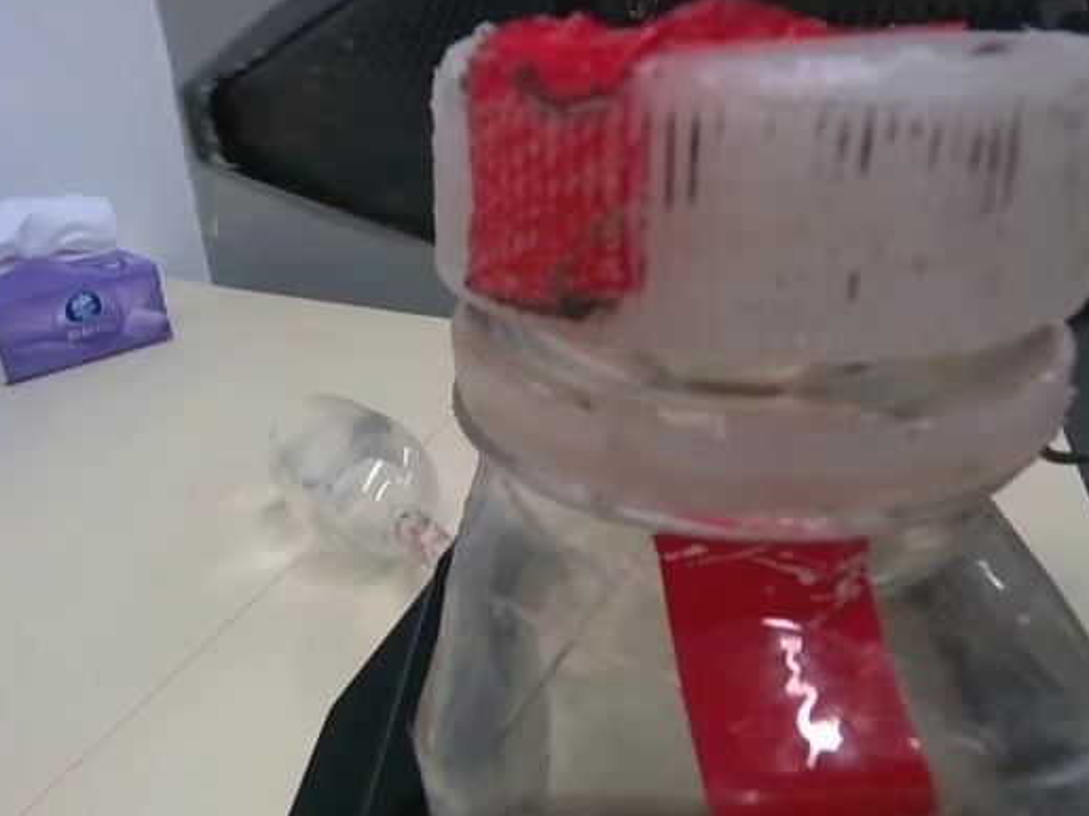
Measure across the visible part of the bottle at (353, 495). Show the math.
Actual size ≈ 6.3 cm
Opposite edges: (317, 535), (410, 433)
Apparent size = √((410 - 317)² + (535 - 433)²) = 138 px
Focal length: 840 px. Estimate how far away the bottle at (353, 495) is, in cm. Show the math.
Depth = focal length · actual size / apparent size = 840 · 6.3 / 138 = 38.3 cm
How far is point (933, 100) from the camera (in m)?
0.06
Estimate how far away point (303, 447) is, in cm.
37.7
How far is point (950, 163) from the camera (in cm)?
5.8
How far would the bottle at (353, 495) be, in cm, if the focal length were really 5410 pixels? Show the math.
Depth = focal length · actual size / apparent size = 5410 · 6.3 / 138 = 247.0 cm
